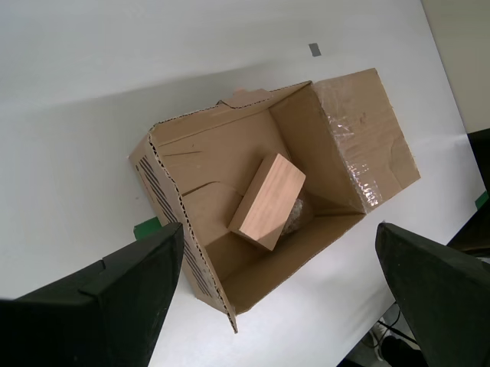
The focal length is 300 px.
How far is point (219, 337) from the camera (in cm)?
39.6
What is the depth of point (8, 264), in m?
0.295
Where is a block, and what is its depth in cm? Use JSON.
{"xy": [261, 215], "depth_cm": 40.5}
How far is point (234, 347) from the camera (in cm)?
40.5
